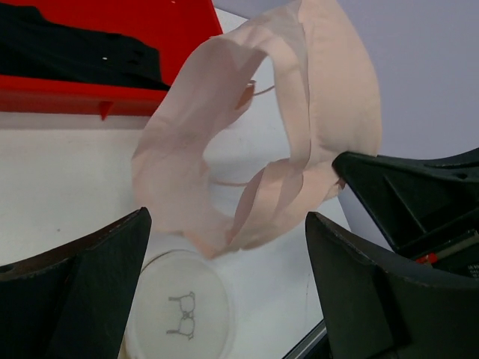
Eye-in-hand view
[INFO] the dark fabric at (x=39, y=48) z-depth: 0.336 meters
[INFO] the dark fabric at (x=39, y=48) lateral displacement: 0.228 meters to the left
